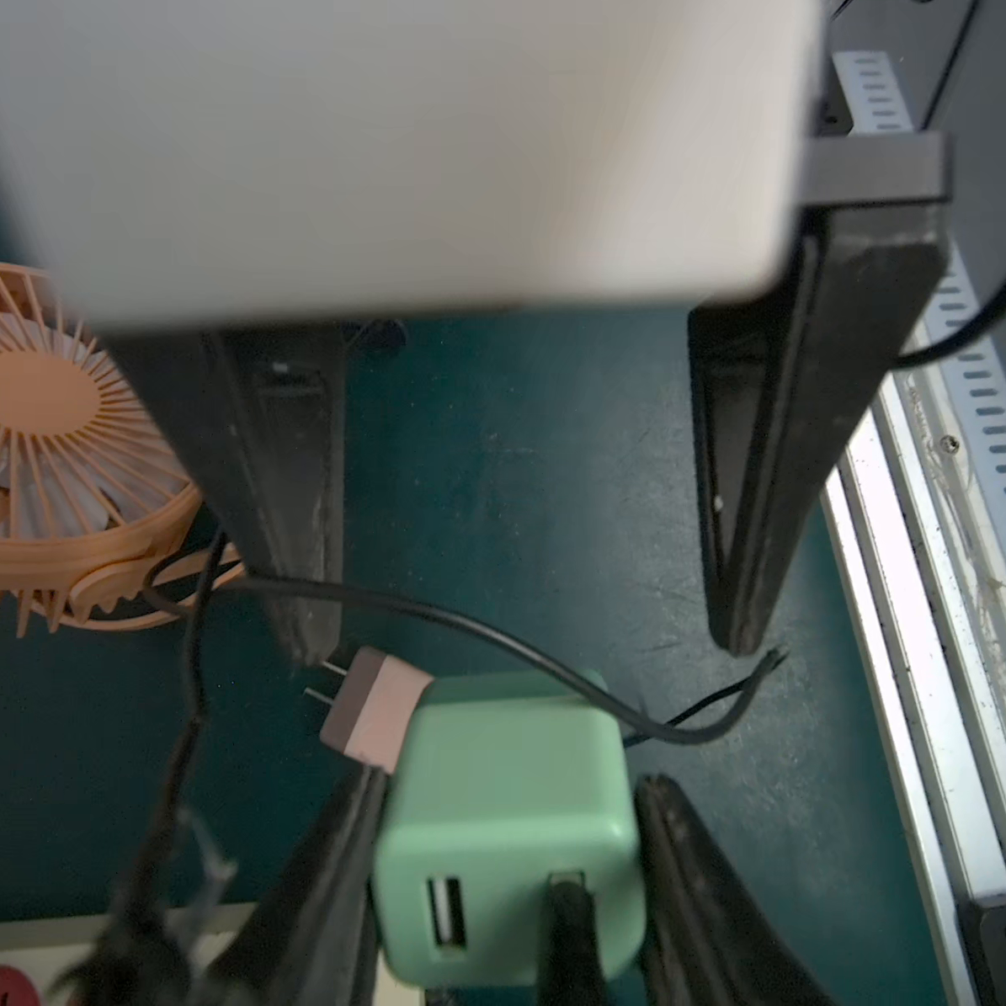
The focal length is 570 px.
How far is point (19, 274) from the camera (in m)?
0.225
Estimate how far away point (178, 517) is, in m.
0.214
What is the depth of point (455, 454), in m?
0.303
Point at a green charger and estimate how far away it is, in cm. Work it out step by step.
Pixel: (508, 801)
Opposite edges: (378, 840), (634, 818)
Span in pixels = sqrt((634 - 378)^2 + (840 - 818)^2) = 257 px
True span ≈ 3.6 cm
Depth = focal length * true span / span in pixels = 570 * 3.6 / 257 = 8.0 cm
